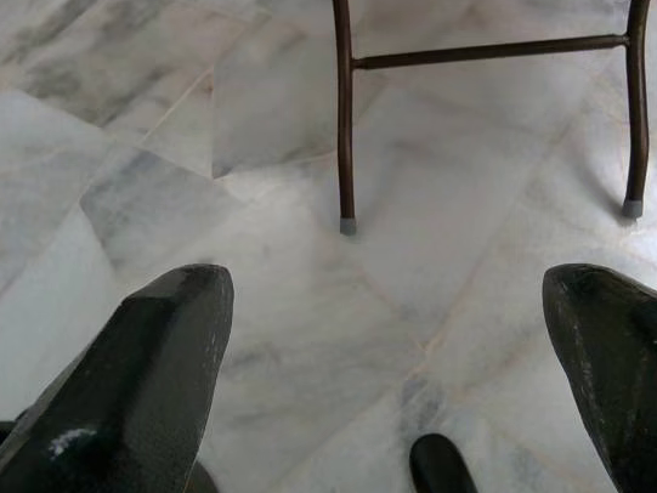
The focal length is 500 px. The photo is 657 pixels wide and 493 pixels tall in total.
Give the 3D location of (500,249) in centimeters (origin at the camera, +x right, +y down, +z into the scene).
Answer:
(24.9, 0.5, 69.8)

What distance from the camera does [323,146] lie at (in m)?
0.825

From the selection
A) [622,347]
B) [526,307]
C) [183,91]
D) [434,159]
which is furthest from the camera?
[183,91]

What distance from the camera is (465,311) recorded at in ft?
2.229

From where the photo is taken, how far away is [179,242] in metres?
0.821

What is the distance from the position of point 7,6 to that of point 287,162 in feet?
2.453

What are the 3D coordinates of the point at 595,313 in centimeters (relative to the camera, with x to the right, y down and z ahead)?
(4.4, 1.1, 7.9)

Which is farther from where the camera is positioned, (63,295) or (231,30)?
(231,30)

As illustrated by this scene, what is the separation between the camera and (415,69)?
843 mm

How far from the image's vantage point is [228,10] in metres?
0.950

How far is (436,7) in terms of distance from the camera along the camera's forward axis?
869 millimetres

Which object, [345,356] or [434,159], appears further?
[434,159]

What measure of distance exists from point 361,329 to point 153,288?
63.4 centimetres

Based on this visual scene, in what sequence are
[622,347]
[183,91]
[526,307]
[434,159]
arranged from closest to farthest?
[622,347]
[526,307]
[434,159]
[183,91]

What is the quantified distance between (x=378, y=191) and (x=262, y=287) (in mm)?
234

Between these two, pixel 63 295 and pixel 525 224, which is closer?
pixel 525 224

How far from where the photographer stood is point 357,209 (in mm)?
771

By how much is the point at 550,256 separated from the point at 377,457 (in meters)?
0.366

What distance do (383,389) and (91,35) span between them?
88.5 cm

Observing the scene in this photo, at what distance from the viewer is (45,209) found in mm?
894

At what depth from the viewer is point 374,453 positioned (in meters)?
0.647

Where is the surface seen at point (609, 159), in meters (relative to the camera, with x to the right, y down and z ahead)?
(0.419, -0.130, 0.708)

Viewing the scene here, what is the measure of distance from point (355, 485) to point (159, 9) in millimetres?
933
